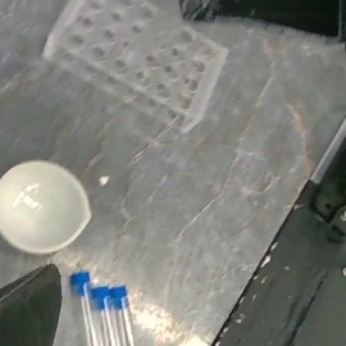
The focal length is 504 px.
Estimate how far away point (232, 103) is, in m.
0.468
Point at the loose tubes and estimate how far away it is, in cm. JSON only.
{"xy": [106, 332], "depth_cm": 37.4}
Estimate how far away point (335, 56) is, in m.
0.539
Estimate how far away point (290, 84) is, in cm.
50.3
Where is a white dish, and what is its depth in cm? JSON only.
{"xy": [38, 207], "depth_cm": 35.8}
